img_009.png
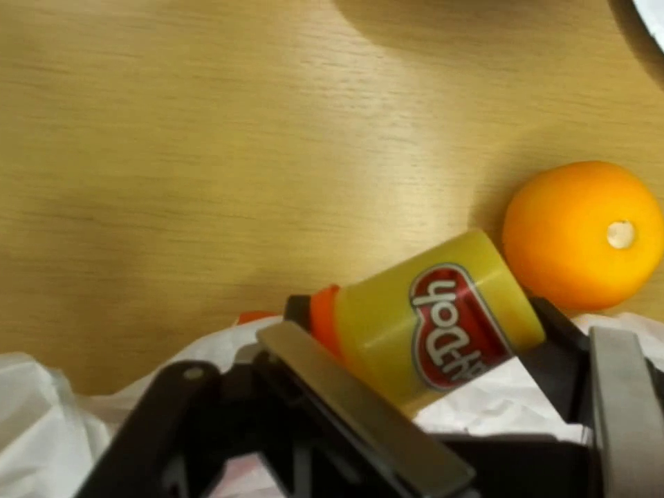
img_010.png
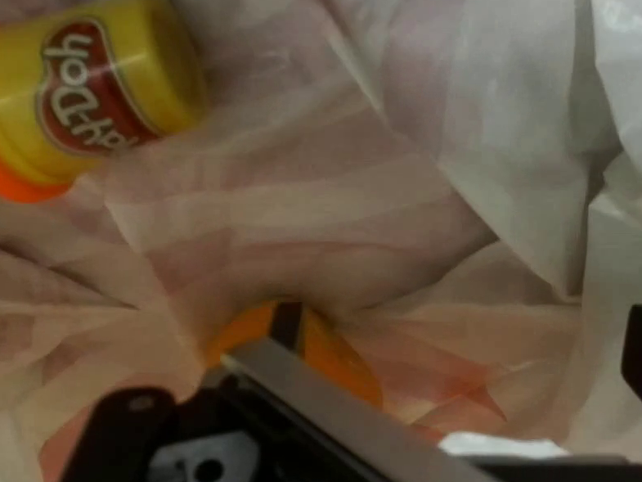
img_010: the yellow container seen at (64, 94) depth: 154 millimeters
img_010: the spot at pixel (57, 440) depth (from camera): 317 millimeters
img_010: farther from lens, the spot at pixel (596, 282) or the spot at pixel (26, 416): the spot at pixel (26, 416)
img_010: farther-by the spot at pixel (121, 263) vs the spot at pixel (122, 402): 151 millimeters
